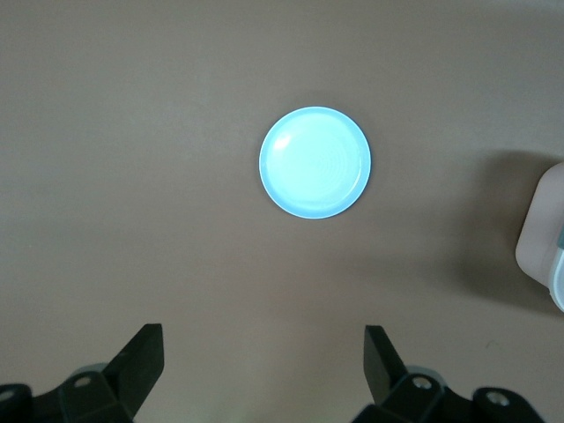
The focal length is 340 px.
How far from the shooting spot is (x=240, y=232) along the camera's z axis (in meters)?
0.616

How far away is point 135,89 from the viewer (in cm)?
59.6

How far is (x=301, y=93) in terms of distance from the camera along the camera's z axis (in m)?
0.572

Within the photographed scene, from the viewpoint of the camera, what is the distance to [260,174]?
581mm

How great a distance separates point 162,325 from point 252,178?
0.336m

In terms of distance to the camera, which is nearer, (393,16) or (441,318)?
(393,16)

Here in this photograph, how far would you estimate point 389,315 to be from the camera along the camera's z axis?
24.12 inches

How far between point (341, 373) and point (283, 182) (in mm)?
372

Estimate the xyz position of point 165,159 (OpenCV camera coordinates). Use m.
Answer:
(-0.214, -0.099, 0.610)

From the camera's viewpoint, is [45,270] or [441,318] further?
[45,270]

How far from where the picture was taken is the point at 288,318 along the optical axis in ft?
2.072

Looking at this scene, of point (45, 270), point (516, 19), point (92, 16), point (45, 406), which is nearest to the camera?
point (45, 406)

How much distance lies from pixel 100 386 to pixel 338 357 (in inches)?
23.35

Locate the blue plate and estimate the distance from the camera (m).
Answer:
(315, 163), 0.581 m

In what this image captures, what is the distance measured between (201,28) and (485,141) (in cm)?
50.8

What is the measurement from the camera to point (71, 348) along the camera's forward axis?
2.244 ft

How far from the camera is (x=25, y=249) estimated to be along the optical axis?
661 millimetres

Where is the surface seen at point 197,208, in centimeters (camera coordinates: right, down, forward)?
(-15.7, -1.2, 61.7)
